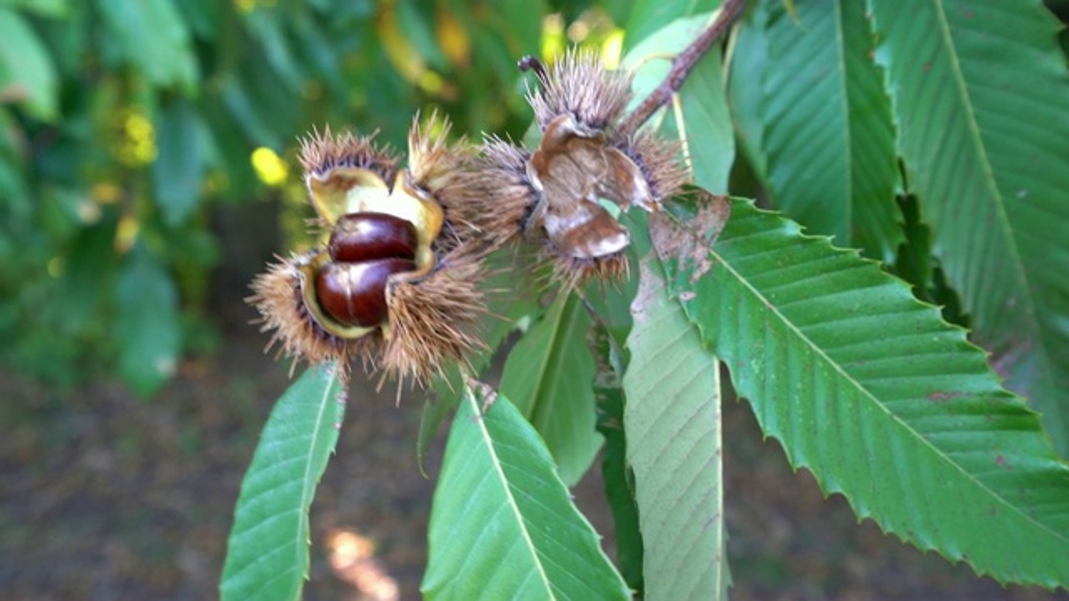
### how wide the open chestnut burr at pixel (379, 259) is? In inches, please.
Somewhere near 2.6 inches.

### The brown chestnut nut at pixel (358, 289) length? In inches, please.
It measures roughly 1.0 inches.

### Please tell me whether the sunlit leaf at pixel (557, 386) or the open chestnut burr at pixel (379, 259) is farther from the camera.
That would be the sunlit leaf.

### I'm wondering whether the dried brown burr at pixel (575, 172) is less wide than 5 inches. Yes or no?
Yes

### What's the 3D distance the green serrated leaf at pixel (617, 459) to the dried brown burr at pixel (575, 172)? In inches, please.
Best guess: 3.5 inches.

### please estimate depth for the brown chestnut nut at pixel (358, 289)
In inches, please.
Estimated at 14.3 inches.

